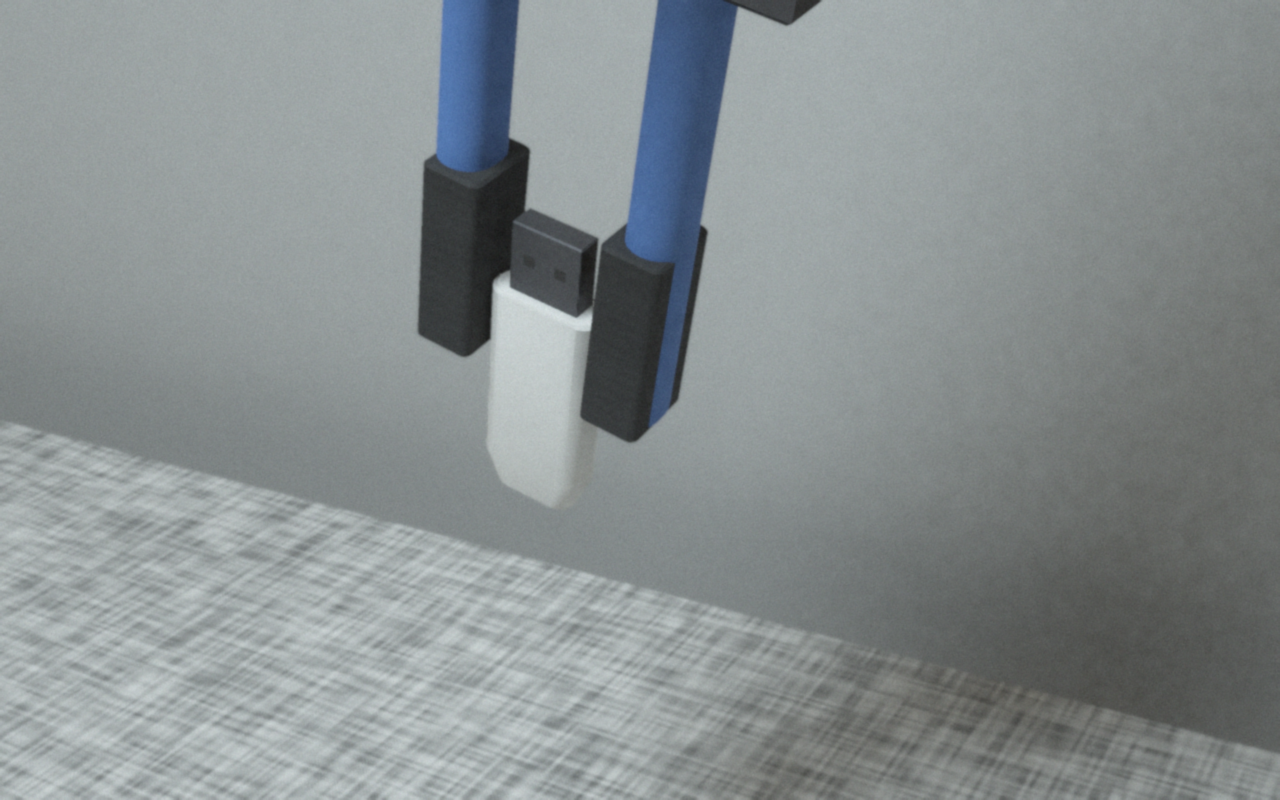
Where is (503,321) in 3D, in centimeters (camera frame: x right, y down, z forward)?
(-2.0, -1.2, 24.3)

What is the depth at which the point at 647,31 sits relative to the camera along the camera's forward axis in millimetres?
476

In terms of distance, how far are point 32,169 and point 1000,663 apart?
1.345 ft

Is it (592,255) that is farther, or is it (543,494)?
(543,494)

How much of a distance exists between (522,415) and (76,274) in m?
0.450

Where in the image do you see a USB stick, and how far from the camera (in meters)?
(542, 361), 0.243 meters

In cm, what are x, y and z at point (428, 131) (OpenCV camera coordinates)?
(-6.8, -8.7, 53.1)

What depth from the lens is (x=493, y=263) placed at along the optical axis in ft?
0.790

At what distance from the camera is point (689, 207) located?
21.5 cm

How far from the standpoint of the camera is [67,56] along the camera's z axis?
605 mm

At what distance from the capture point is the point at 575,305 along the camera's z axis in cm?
23.5

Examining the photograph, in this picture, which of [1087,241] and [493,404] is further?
[1087,241]

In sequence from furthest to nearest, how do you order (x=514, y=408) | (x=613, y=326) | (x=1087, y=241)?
(x=1087, y=241) → (x=514, y=408) → (x=613, y=326)

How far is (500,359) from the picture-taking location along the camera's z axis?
0.812 ft

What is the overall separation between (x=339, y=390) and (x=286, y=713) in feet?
0.602

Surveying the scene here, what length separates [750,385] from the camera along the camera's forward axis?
50.3 centimetres

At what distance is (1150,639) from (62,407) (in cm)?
44.9

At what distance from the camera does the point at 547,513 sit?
56.7cm
